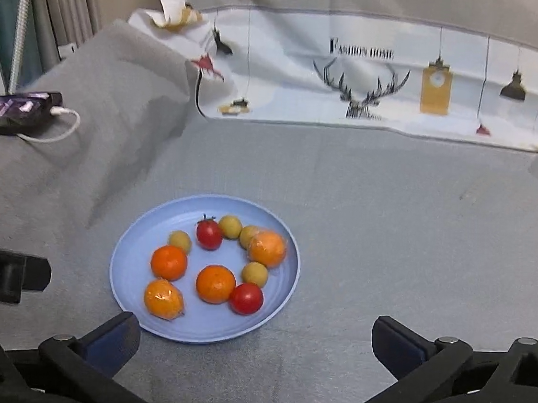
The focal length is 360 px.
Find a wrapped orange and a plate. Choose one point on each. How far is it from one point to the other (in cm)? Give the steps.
Wrapped orange: pixel (268, 248), depth ≈ 36.3 cm
Plate: pixel (131, 261), depth ≈ 37.5 cm
Difference across the image ≈ 15.0 cm
Depth difference = 37.5 - 36.3 = 1.2 cm
Total distance = √(difference across the image² + depth difference²) = √(15.0² + 1.2²) = 15.0 cm
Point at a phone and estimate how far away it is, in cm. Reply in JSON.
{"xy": [4, 113], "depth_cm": 32.4}
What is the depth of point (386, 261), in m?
0.392
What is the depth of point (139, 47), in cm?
46.3
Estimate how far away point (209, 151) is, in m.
0.550
